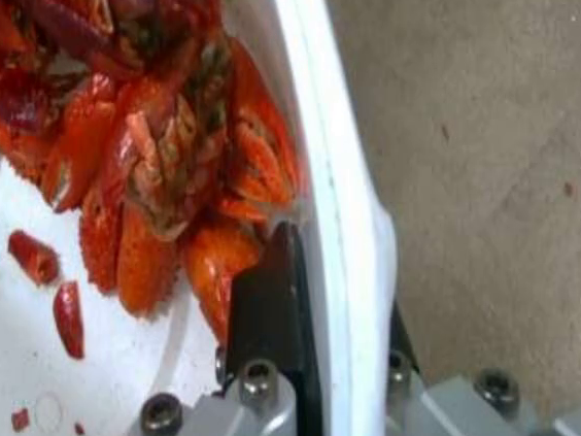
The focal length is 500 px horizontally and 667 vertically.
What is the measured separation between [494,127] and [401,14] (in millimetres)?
166

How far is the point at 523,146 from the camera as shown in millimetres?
665

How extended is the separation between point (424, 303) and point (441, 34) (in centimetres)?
28.0

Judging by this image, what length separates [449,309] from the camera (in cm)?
72.5

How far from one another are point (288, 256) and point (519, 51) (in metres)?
0.628

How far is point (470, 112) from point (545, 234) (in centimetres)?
15.2

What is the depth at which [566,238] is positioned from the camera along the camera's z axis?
26.18 inches

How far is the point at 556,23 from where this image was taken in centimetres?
63.9

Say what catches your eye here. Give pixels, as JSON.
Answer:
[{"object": "container", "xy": [340, 179]}, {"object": "shrimp", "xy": [105, 88]}]

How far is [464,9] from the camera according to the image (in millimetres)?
664

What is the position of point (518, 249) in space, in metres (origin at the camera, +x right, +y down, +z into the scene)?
(0.301, 0.031, 0.683)

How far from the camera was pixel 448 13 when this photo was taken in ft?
2.198

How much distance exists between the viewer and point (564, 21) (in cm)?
63.6

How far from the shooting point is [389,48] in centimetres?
69.5

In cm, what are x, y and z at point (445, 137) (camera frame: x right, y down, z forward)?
(20.8, -8.1, 69.0)
